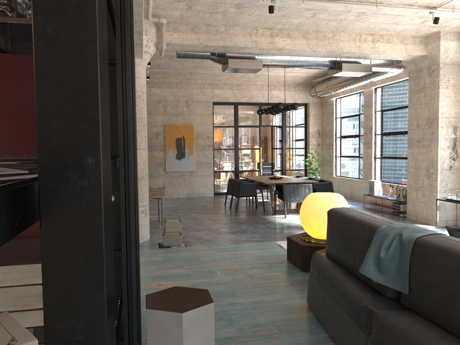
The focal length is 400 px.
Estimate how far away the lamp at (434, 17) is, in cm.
612.5
